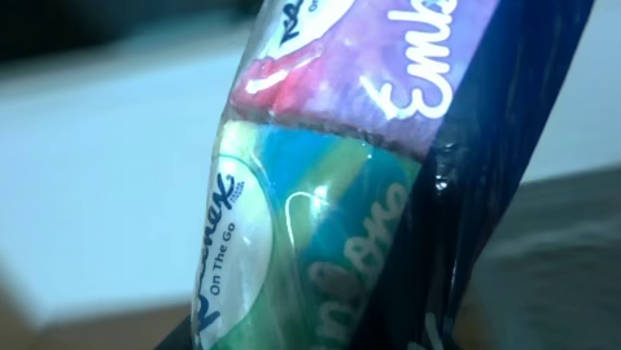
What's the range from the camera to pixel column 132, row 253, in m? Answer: About 0.605 metres from the camera.
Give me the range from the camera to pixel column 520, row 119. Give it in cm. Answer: Close to 7.9 centimetres.
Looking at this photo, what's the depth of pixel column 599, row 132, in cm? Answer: Looks like 50.1 centimetres.
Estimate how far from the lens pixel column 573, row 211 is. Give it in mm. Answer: The depth is 335 millimetres.
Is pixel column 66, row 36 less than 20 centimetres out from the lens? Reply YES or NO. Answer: NO
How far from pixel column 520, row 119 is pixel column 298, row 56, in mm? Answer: Straight line: 44 millimetres.
